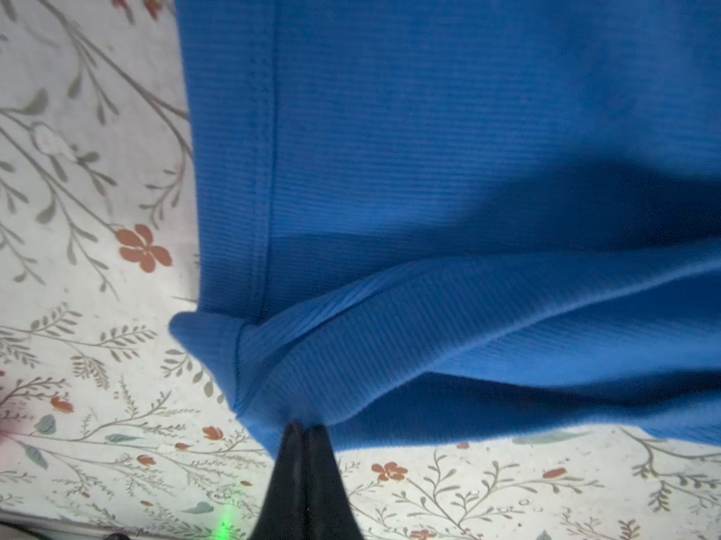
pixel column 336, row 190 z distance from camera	8.4 cm
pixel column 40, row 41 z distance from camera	6.5 cm
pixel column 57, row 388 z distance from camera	13.0 cm
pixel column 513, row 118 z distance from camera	7.9 cm
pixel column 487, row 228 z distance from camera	9.2 cm
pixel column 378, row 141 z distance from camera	8.0 cm
